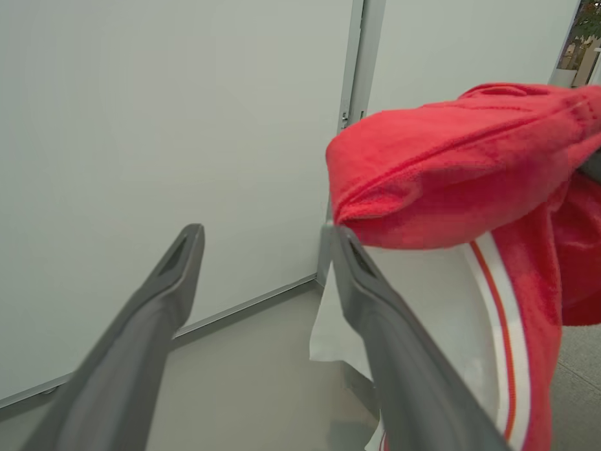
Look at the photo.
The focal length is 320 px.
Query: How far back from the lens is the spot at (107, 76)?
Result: Approximately 43.0 cm
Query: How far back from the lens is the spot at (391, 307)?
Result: Approximately 8.6 cm
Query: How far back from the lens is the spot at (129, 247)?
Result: Approximately 56.0 cm
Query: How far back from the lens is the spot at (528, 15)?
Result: Approximately 92.8 cm
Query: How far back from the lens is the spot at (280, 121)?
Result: Approximately 64.4 cm
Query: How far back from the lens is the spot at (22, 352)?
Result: Approximately 51.3 cm
